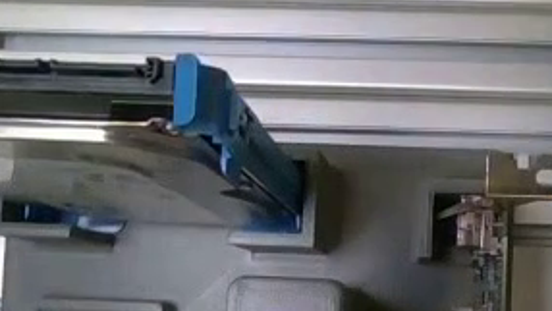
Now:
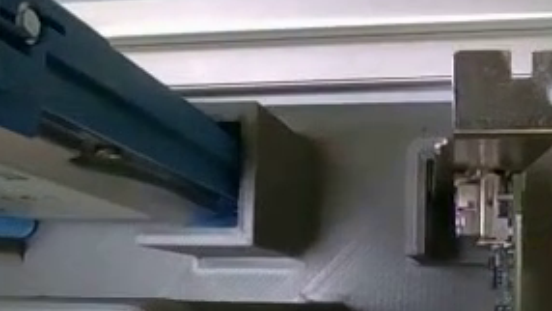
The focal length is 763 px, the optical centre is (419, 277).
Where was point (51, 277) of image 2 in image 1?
[137, 264]
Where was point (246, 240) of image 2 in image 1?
[308, 243]
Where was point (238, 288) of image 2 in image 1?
[281, 276]
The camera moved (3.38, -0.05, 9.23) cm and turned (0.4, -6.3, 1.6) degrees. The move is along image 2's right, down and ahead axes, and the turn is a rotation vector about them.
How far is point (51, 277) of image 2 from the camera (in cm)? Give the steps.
In image 1: (137, 264)
Lens distortion: small
Corrected for the turn = (137, 264) rotated by (-0.4, 6.3, -1.6) degrees = (229, 276)
Parallax in x = 229 - 51 = 178 px
Pixels from centre = 229 - 419 = -190 px
Depth = (focal length × move right - pixels from centre × move ahead) / parallax = (763 × 3.38 - (-190) × 9.23) / 178 = (2578.94 - (-1753.7)) / 178 = 4332.64 / 178 = 24.3 cm
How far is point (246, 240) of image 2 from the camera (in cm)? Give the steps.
In image 1: (308, 243)
Lens distortion: small
Corrected for the turn = (308, 243) rotated by (-0.4, 6.3, -1.6) degrees = (392, 251)
Parallax in x = 392 - 246 = 146 px
Pixels from centre = 392 - 419 = -27 px
Depth = (focal length × move right - pixels from centre × move ahead) / parallax = (763 × 3.38 - (-27) × 9.23) / 146 = (2578.94 - (-249.21)) / 146 = 2828.15 / 146 = 19.4 cm
